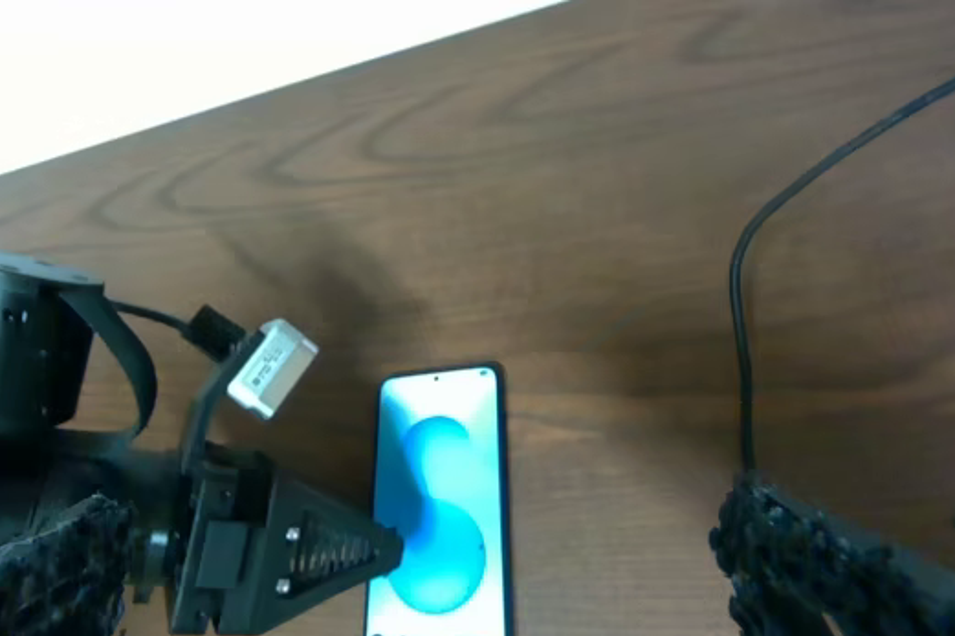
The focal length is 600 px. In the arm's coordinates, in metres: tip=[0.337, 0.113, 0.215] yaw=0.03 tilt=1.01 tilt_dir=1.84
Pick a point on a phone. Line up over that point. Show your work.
Phone: at (440, 602)
Spot straight below the gripper: (577, 634)
Gap right in the picture ≈ -0.064 m
Gap up in the picture ≈ 0.015 m
Picture right, in the arm's axes = (cos(yaw), sin(yaw)) = (cos(0.03), sin(0.03)) = (1.000, 0.030)
Picture up, in the arm's axes = (-sin(yaw), cos(yaw)) = (-0.030, 1.000)
Move = gap right * picture right + gap up * picture up = -0.064 * (1.000, 0.030) + 0.015 * (-0.030, 1.000) = (-0.064, 0.013) m
Target = tip + move = (0.337, 0.113) + (-0.064, 0.013) = (0.273, 0.126) m
Distance to move = sqrt((-0.064)^2 + 0.013^2) = 0.065 m
Lined up before the move (within 0.02 m)? 0.065 >= 0.02, so no
